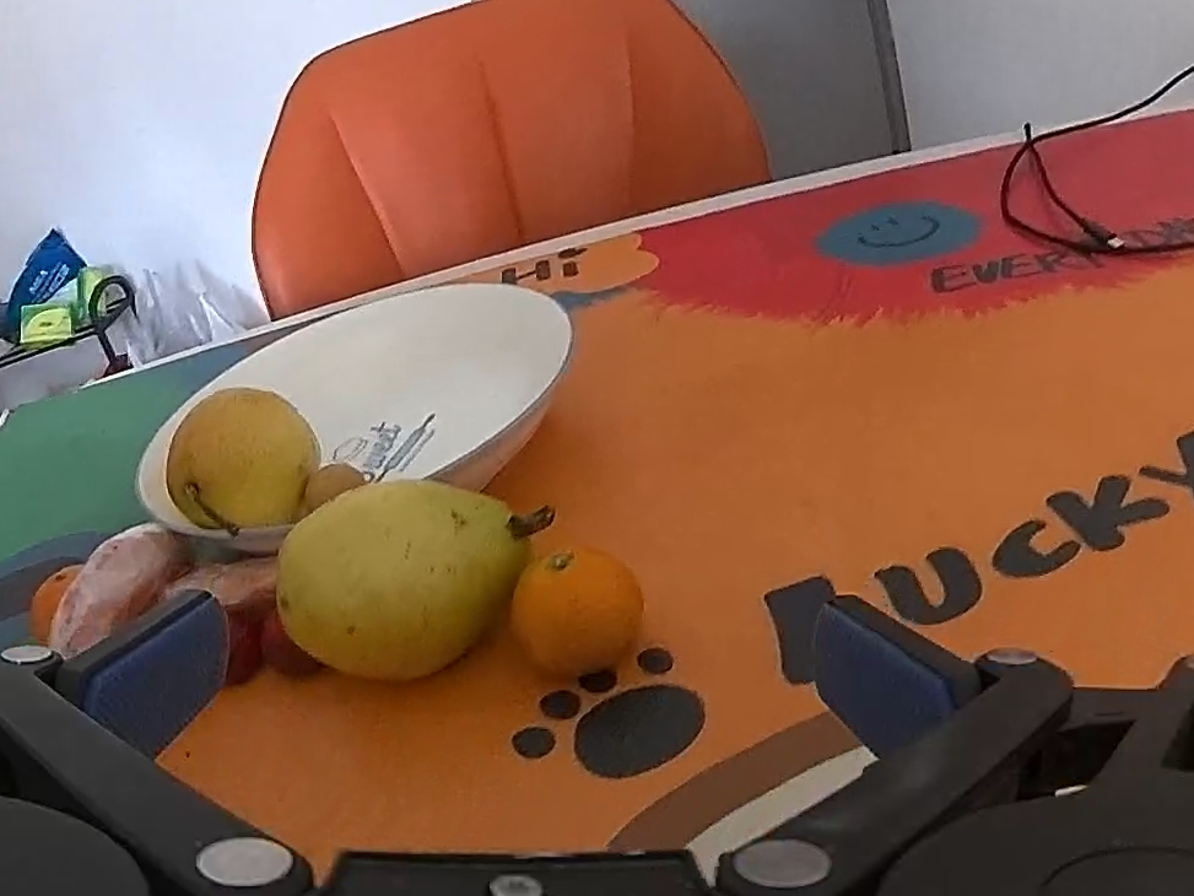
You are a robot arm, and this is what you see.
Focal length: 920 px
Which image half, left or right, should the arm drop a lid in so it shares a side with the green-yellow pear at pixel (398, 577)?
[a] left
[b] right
a
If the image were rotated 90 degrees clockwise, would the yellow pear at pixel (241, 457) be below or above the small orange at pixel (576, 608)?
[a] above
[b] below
a
